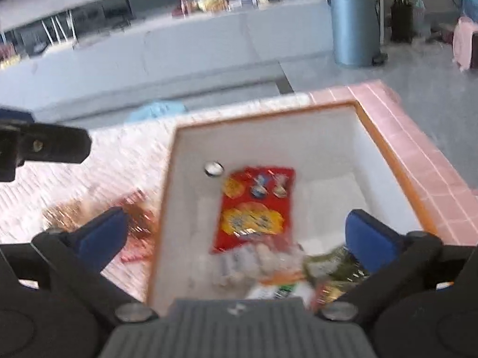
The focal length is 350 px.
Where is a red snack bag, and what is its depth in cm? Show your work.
Pixel: (255, 209)
Opposite edges: (221, 208), (290, 211)
Span in pixels = sqrt((290 - 221)^2 + (211 - 208)^2) = 69 px
Physical span: about 8.0 cm
Depth = focal length * physical span / span in pixels = 350 * 8.0 / 69 = 40.6 cm
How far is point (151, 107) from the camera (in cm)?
129.1
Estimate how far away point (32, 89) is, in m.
1.761
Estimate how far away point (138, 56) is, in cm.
174.4
